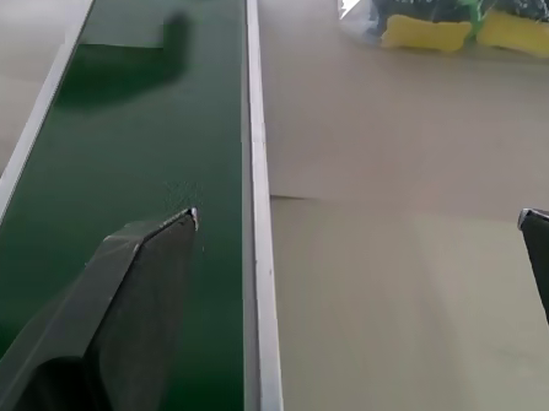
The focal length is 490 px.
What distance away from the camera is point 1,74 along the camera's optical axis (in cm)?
34.4

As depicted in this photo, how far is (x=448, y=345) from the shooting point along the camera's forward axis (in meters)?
0.21

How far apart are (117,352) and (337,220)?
19.5 cm

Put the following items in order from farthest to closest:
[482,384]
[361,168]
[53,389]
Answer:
[361,168] > [482,384] > [53,389]

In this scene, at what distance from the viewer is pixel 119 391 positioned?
2.62 inches

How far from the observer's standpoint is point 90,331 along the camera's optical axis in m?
0.06

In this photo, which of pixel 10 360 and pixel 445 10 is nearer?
pixel 10 360

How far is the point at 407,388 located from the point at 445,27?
284mm

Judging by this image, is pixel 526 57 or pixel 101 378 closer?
pixel 101 378

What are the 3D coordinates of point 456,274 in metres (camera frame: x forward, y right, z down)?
(0.233, 0.090, 0.034)

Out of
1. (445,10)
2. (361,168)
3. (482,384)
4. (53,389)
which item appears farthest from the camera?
(445,10)

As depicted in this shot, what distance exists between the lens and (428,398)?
0.621 ft

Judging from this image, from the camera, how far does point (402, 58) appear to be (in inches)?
14.68

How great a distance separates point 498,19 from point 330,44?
0.13 metres

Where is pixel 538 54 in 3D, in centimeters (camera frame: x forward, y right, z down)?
(38.4, 22.0, -12.7)

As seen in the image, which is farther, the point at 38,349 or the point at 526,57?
the point at 526,57

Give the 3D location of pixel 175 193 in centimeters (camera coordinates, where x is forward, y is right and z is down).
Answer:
(16.1, -3.2, -0.4)

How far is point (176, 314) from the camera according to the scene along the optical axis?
0.295 feet

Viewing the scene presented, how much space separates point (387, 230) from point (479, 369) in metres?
0.08

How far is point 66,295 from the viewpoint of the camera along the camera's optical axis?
0.228 feet

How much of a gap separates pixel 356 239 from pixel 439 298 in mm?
50

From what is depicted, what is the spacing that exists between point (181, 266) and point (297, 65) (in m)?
0.29

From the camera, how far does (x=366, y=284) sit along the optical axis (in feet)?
0.74
